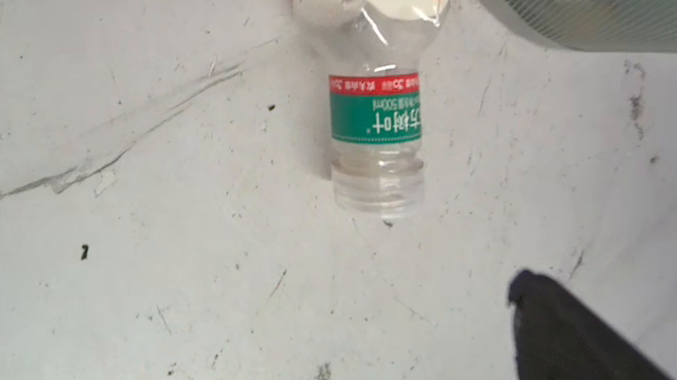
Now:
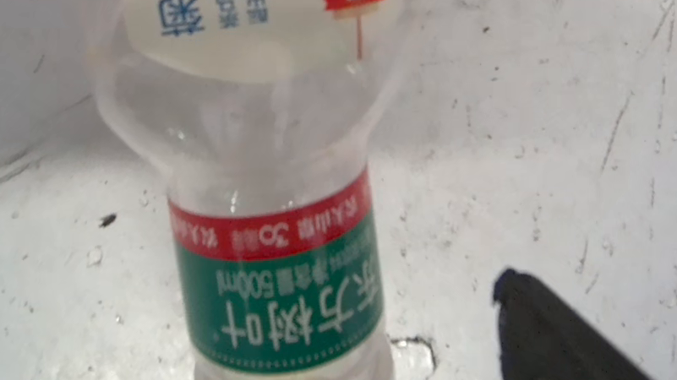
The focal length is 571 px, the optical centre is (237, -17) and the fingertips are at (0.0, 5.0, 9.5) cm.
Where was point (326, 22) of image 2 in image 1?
out of view
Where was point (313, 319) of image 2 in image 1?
[409, 121]
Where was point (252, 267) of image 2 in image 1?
[388, 97]
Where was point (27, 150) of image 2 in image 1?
[237, 65]
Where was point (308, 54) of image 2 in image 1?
[422, 11]
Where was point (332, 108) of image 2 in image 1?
[423, 35]
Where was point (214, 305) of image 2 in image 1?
[369, 115]
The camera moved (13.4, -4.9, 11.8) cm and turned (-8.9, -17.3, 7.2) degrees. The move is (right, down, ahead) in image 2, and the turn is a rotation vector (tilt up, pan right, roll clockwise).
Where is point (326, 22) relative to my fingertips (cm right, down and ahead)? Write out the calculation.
Match in image 1: out of view, so can't triangulate
Estimated depth ≈ 8.7 cm
Right of the camera = (x - centre x) * depth / focal length = (326 - 237) * 8.7 / 571 = 1.4 cm
Down from the camera = (y - centre y) * depth / focal length = (22 - (-17)) * 8.7 / 571 = 0.6 cm
From the fingertips = (right, down, depth) - fingertips = (1.4, 0.6, 8.7) - (0.0, 5.0, 9.5) = (1.4, -4.4, -0.8) cm
Between the fingers? no
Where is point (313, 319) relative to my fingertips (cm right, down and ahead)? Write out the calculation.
Match in image 1: (409, 121)
Lens distortion: small
With the camera's turn undone = (409, 121) rotated by (8.9, 17.3, -7.2) degrees = (629, 6)
Shift in x = 629 - 313 = 316 px
Pixels from centre = 629 - 237 = 392 px
Depth = (focal length * move right - pixels from centre * move ahead) / shift = (571 * 13.4 - 392 * 11.8) / 316 = (7651.4 - 4625.6) / 316 = 3025.8 / 316 = 9.6 cm
Right of the camera ≈ 1.3 cm
Down from the camera ≈ 5.3 cm
From the fingertips = (right, down, depth) - fingertips = (1.3, 5.3, 9.6) - (0.0, 5.0, 9.5) = (1.3, 0.3, 0.1) cm
Between the fingers? yes
